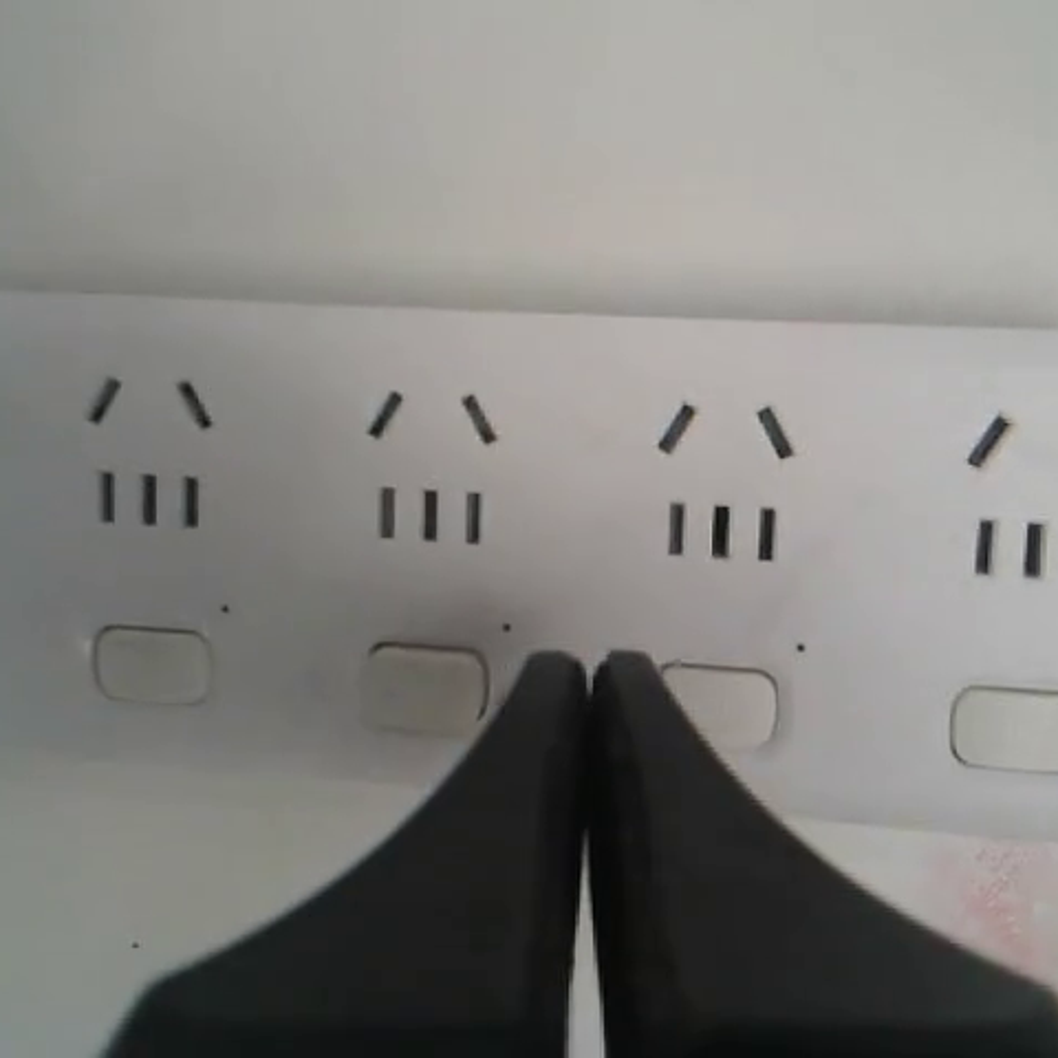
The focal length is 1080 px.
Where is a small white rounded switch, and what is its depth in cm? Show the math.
Pixel: (424, 686)
Edges: (363, 685), (490, 696)
Size in pixels = sqrt((490 - 363)^2 + (696 - 685)^2) = 127 px
Physical size ≈ 1.9 cm
Depth = focal length * physical size / size in pixels = 1080 * 1.9 / 127 = 16.2 cm
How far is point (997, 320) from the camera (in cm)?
16.1
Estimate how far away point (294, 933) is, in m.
0.063
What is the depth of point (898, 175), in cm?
15.9
